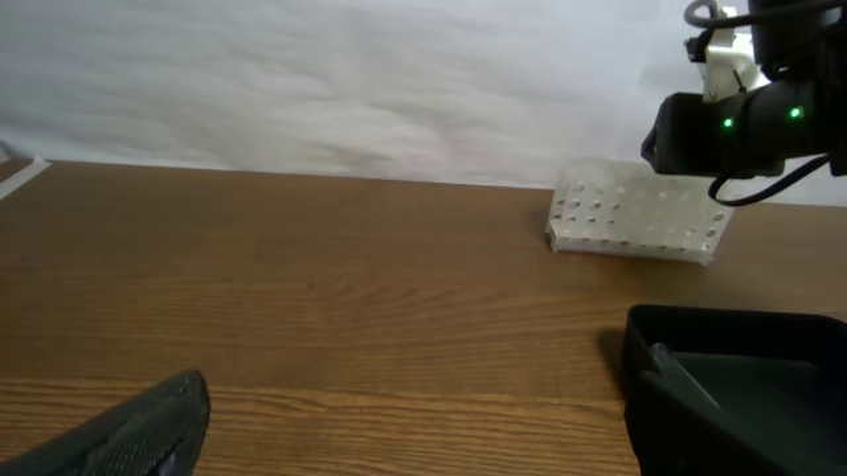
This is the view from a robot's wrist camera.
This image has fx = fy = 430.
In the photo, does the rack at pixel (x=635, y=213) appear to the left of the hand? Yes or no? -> No.
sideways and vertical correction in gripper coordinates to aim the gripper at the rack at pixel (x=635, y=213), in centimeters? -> Right: 22.6 centimeters, down: 10.4 centimeters.
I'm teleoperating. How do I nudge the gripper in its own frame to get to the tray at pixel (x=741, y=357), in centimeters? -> Right: 26.4 centimeters, down: 16.9 centimeters, forward: 20.7 centimeters.
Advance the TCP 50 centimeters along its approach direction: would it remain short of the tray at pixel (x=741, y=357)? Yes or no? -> No.
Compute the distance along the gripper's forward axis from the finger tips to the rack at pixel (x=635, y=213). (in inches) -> Roughly 14.1 inches.
